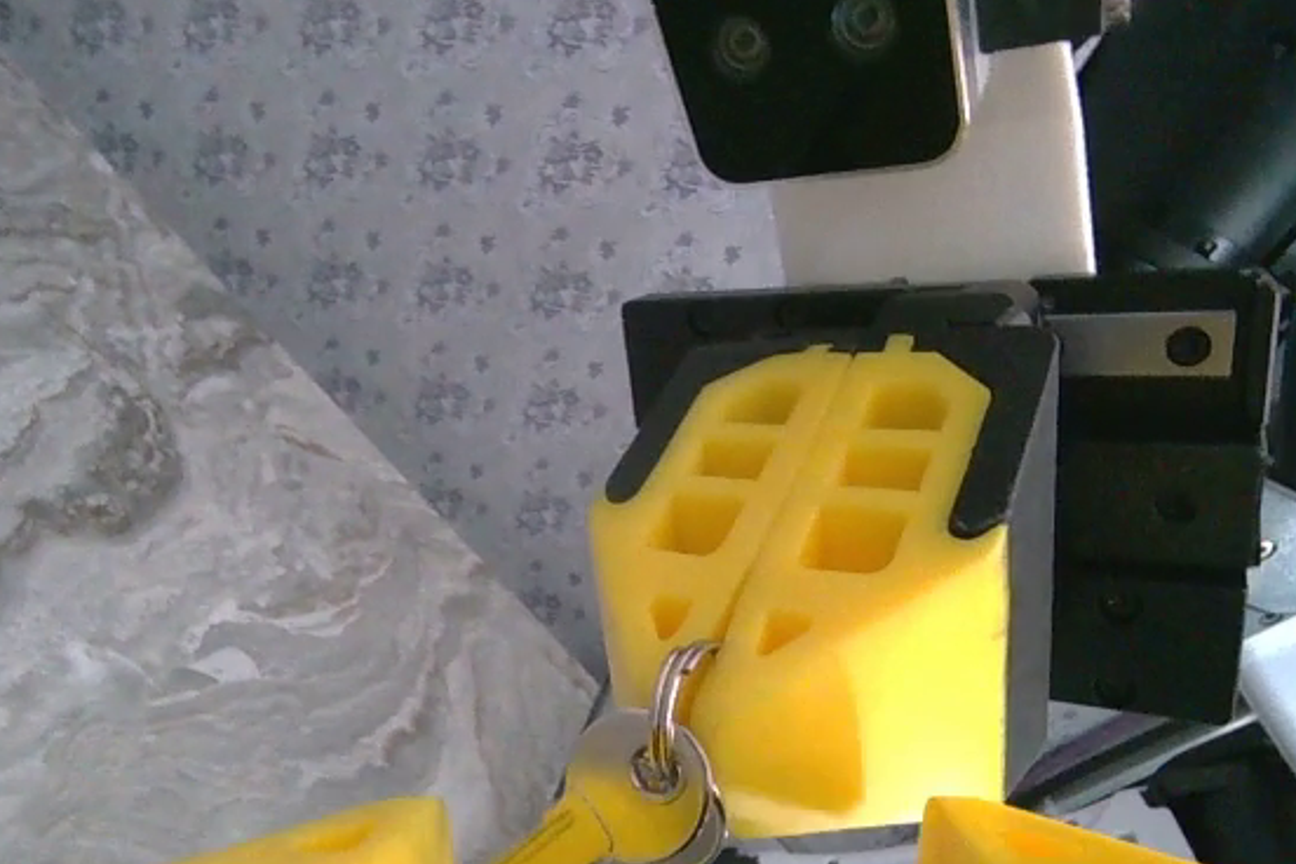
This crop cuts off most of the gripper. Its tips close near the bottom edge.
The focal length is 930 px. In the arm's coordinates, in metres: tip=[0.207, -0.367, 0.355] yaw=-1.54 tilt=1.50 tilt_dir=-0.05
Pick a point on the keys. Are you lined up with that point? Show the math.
Keys: pixel (613, 841)
Spot straight below the gripper: (684, 848)
Offset right in the picture ≈ -0.006 m
Offset up in the picture ≈ 0.000 m
Picture right, in the arm's axes = (cos(yaw), sin(yaw)) = (cos(-1.54), sin(-1.54)) = (0.031, -1.000)
Picture up, in the arm's axes = (-sin(yaw), cos(yaw)) = (1.000, 0.031)
Move = offset right × picture right + offset up × picture up = -0.006 × (0.031, -1.000) + 0.000 × (1.000, 0.031) = (0.000, 0.006) m
Goal = tip + move = (0.207, -0.367) + (0.000, 0.006) = (0.207, -0.361) m
Length of the move = √(0.000² + 0.006²) = 0.006 m
Lined up (within 0.02 m)? 0.006 < 0.02, so yes
